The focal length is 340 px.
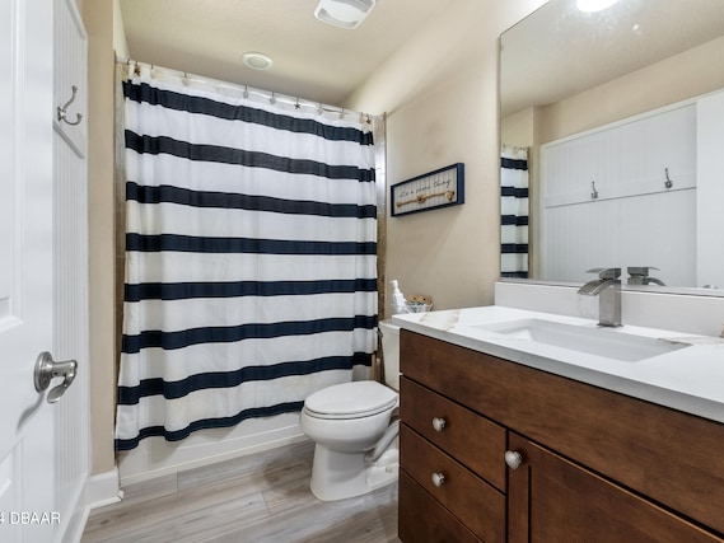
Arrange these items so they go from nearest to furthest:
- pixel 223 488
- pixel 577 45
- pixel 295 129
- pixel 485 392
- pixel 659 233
1. pixel 485 392
2. pixel 659 233
3. pixel 577 45
4. pixel 223 488
5. pixel 295 129

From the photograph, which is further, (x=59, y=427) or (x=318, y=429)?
(x=318, y=429)

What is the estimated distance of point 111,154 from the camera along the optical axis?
154 centimetres

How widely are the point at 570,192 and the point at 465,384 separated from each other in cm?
87

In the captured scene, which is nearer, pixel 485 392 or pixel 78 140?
pixel 485 392

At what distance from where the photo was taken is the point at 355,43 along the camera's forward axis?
6.81ft

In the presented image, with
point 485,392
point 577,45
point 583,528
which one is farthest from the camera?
point 577,45

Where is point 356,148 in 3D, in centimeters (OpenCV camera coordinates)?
(-3, -80, 223)

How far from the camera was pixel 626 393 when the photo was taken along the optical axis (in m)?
0.60

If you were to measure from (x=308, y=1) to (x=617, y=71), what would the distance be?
4.77 feet

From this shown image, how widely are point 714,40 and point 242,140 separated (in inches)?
74.4

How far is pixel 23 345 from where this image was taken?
21.8 inches

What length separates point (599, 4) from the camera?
120 cm

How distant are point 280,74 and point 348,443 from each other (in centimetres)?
235

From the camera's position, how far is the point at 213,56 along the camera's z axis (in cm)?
219

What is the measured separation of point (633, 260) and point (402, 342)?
2.61ft

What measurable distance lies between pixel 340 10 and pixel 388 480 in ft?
7.72

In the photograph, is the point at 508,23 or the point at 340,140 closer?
the point at 508,23

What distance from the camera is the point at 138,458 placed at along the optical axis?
172cm

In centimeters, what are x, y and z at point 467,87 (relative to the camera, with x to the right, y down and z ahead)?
(51, -89, 166)

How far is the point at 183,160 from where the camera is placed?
1756mm

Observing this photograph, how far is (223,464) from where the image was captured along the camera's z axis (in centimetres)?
185

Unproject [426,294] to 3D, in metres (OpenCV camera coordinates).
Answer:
(0.37, 0.13, 1.95)
